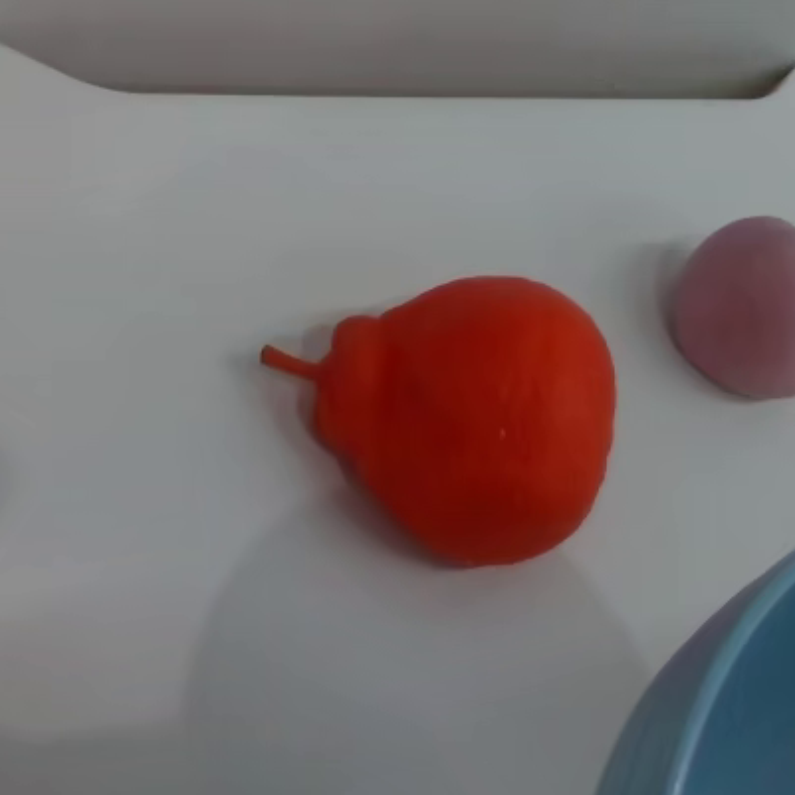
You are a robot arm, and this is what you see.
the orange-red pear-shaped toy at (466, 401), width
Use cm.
7.7 centimeters.
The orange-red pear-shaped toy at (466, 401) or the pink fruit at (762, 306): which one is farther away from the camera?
The pink fruit.
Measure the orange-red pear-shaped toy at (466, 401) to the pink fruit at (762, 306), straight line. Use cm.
14.2 centimeters.
